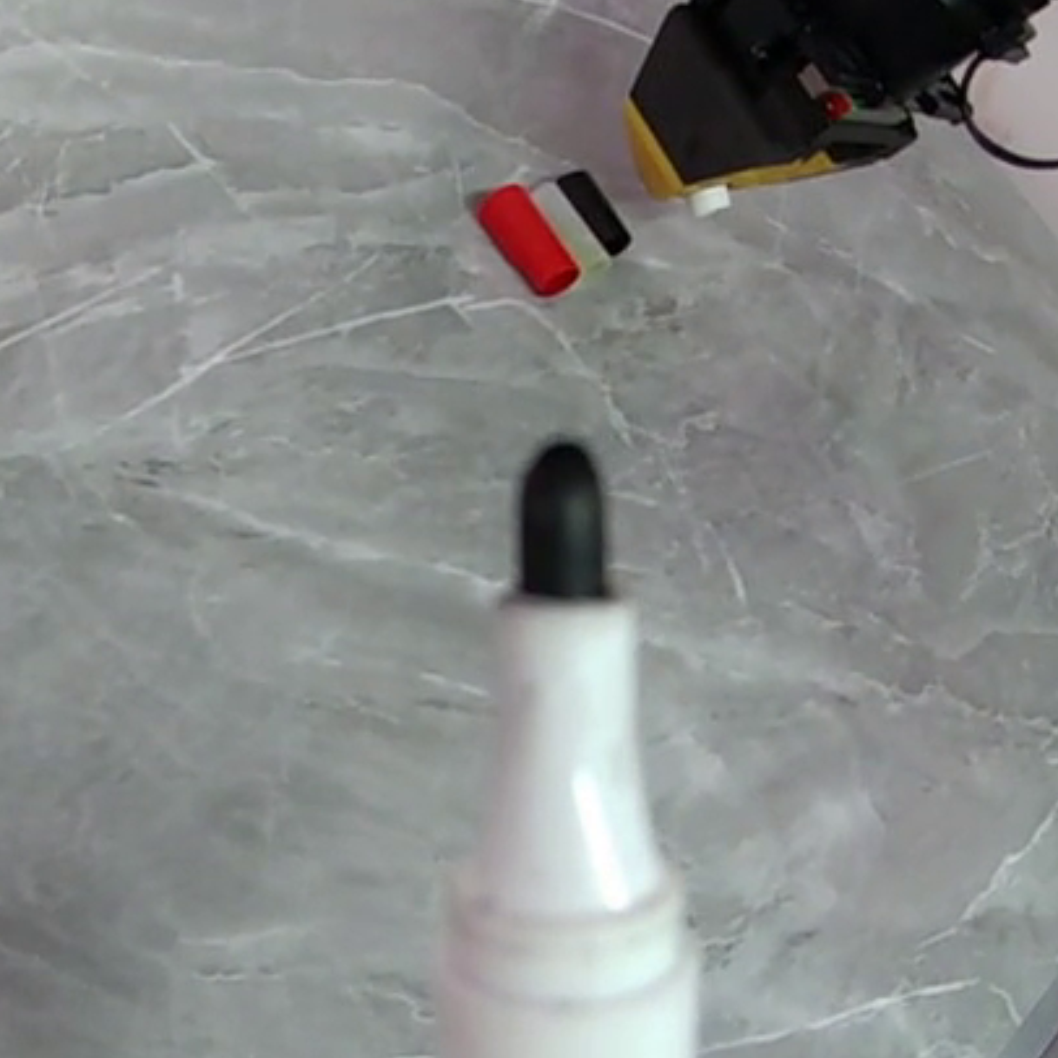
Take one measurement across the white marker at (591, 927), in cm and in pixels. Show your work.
True span ≈ 1.3 cm
Endpoints: (444, 927), (686, 927)
Span in the image = 686 − 444 = 242 px
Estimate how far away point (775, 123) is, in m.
0.289
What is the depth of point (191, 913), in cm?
22.9
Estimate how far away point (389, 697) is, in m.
0.270
